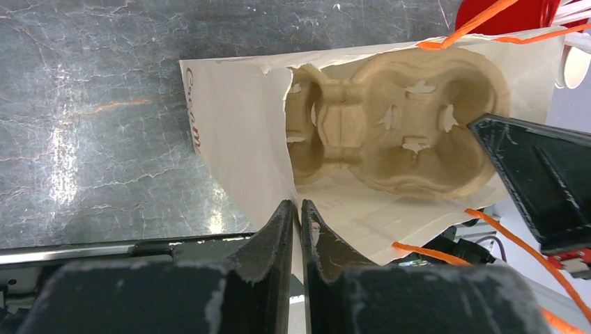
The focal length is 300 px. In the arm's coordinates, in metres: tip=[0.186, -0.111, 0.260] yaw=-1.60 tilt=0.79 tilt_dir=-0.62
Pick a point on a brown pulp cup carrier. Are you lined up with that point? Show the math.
Brown pulp cup carrier: pixel (370, 120)
Where the gripper would land if lowered vertically: (196, 140)
Gap right in the image ≈ 0.091 m
Gap up in the image ≈ 0.034 m
Image right, in the arm's axes = (cos(yaw), sin(yaw)) = (cos(-1.60), sin(-1.60)) = (-0.029, -1.000)
Image up, in the arm's axes = (-sin(yaw), cos(yaw)) = (1.000, -0.029)
Move = gap right · image right + gap up · image up = 0.091 · (-0.029, -1.000) + 0.034 · (1.000, -0.029) = (0.031, -0.092) m
Target = tip + move = (0.186, -0.111) + (0.031, -0.092) = (0.217, -0.203) m
Length of the move = √(0.031² + (-0.092)²) = 0.097 m
Lined up (within 0.02 m)? 0.097 ≥ 0.02, so no
